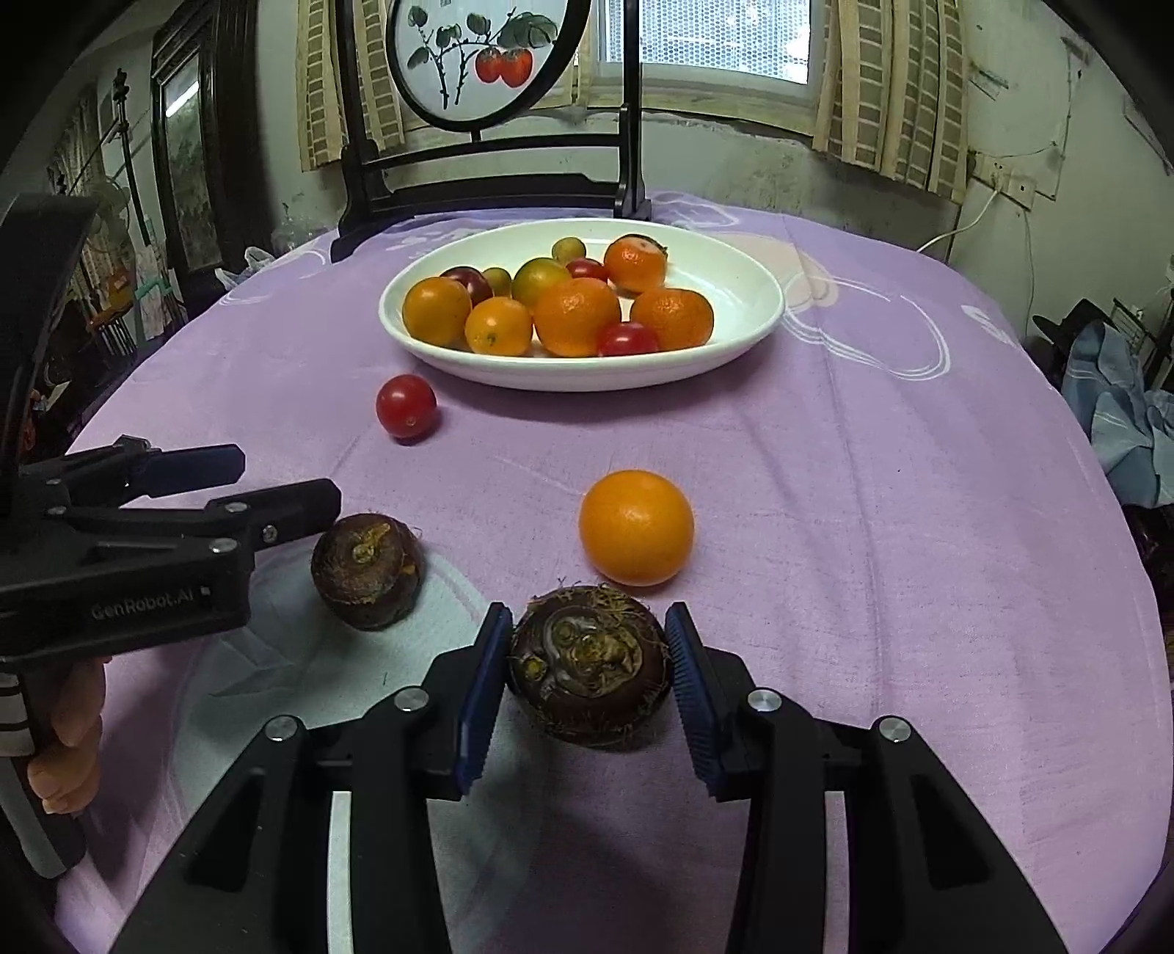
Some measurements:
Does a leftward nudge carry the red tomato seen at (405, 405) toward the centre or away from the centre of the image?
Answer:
away from the centre
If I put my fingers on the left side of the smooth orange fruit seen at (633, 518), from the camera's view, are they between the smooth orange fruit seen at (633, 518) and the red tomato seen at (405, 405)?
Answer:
yes
